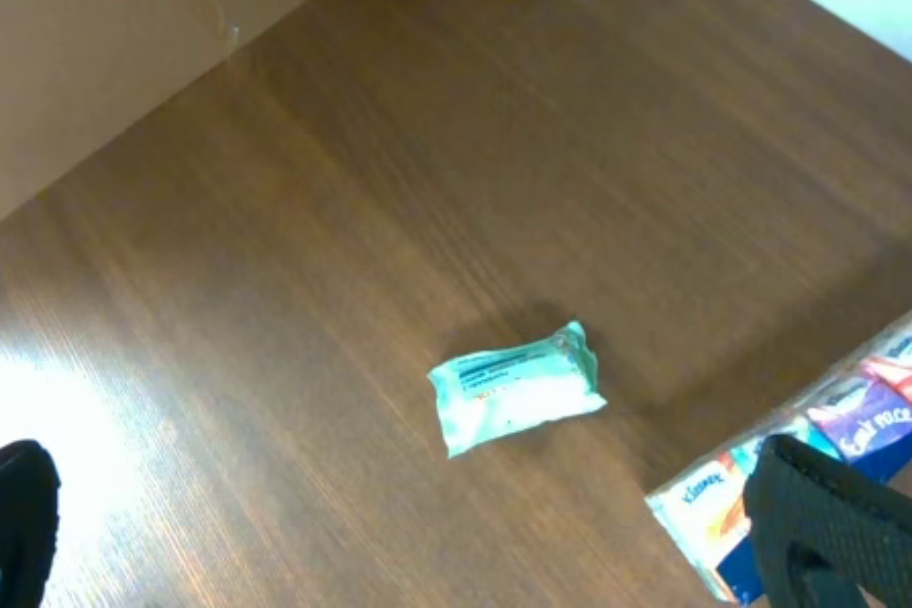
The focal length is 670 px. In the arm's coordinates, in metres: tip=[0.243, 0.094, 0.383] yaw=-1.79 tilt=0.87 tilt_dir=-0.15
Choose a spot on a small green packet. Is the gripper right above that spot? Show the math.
Small green packet: pixel (511, 390)
Where the gripper would land: (474, 521)
Gap right in the image ≈ 0.028 m
Gap up in the image ≈ 0.083 m
Image right, in the arm's axes = (cos(yaw), sin(yaw)) = (cos(-1.79), sin(-1.79)) = (-0.217, -0.976)
Image up, in the arm's axes = (-sin(yaw), cos(yaw)) = (0.976, -0.217)
Move = gap right × image right + gap up × image up = 0.028 × (-0.217, -0.976) + 0.083 × (0.976, -0.217) = (0.075, -0.045) m
Target = tip + move = (0.243, 0.094) + (0.075, -0.045) = (0.318, 0.049) m
Distance to move = √(0.075² + (-0.045)²) = 0.087 m
Lined up (within 0.02 m)? 0.087 ≥ 0.02, so no
